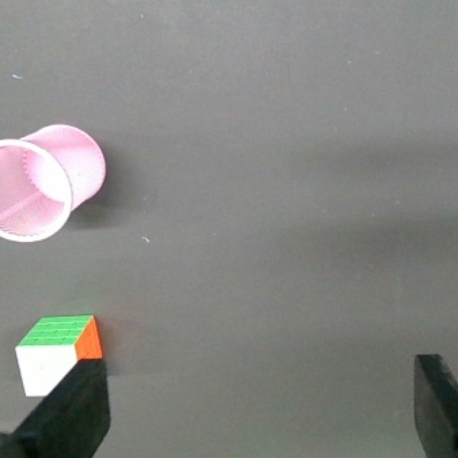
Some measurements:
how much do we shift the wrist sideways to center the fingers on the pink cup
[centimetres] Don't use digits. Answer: Left twenty-six centimetres
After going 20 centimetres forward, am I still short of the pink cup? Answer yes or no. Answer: Yes
